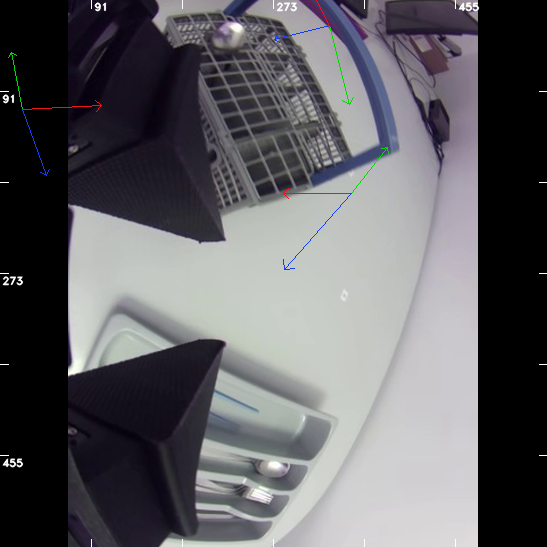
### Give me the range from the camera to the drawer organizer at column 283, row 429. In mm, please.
364 mm

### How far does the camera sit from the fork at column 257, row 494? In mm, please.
313 mm

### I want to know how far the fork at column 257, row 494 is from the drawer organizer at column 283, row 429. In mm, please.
132 mm

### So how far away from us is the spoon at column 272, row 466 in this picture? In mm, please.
324 mm

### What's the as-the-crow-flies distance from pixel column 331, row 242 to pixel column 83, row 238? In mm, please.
359 mm

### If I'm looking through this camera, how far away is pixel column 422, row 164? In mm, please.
689 mm

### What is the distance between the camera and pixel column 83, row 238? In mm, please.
212 mm

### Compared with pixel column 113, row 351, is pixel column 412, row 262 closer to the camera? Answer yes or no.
no

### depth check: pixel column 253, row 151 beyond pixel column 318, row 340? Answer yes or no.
no

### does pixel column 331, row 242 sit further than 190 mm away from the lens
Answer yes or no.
yes

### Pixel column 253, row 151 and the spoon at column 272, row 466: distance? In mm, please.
421 mm

